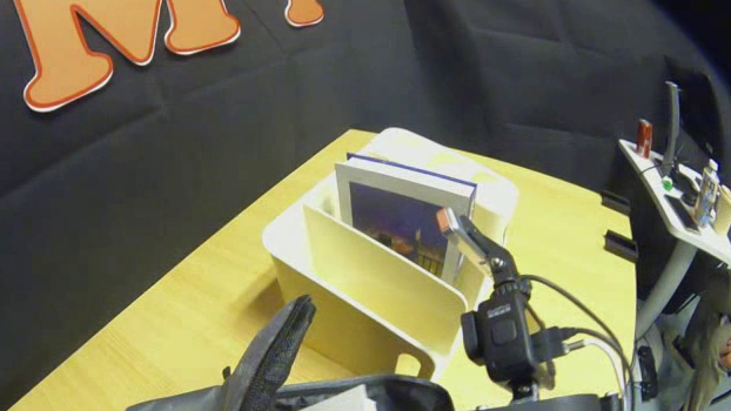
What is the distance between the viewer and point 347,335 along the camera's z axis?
415 mm

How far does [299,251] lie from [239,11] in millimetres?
490

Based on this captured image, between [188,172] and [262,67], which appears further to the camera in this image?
[262,67]

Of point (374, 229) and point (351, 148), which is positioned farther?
point (351, 148)

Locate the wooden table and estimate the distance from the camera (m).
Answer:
(159,318), 0.500 m

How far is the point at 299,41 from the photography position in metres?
0.743

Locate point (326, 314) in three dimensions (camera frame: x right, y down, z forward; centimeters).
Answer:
(-4.2, 14.0, 41.3)

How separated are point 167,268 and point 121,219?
156 millimetres

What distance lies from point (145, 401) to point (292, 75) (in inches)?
29.23

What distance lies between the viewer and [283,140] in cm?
79.2

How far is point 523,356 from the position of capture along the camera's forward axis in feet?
0.615

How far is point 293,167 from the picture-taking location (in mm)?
865

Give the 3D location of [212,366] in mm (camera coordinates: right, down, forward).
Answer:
(-202, 251, 436)

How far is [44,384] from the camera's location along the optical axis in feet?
1.161

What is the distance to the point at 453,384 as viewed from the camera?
43.6cm

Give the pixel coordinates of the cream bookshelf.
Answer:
[374,290]

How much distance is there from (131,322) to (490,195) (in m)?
0.616

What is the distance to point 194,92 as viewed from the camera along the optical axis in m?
0.521

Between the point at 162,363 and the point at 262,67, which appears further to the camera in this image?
the point at 262,67
